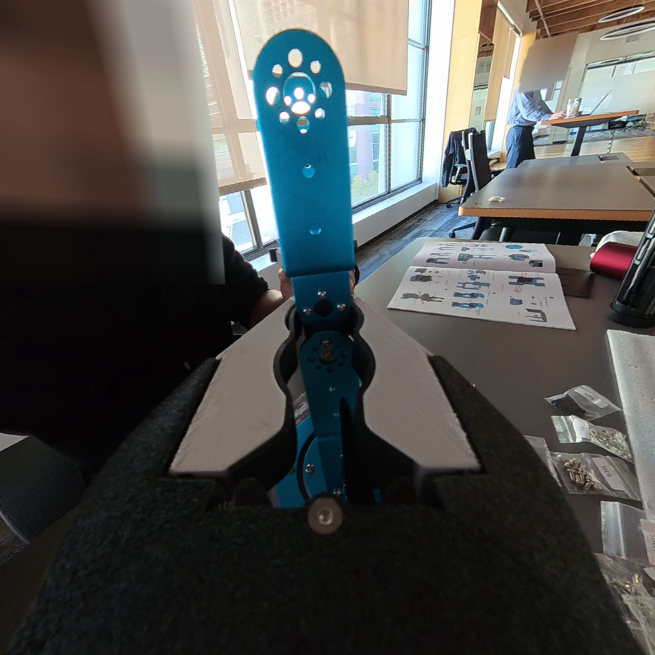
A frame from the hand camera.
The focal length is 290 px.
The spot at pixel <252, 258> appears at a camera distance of 225.0cm.
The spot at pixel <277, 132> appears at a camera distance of 8.5cm.
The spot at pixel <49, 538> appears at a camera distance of 26.5cm.
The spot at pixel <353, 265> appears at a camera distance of 11.0cm.
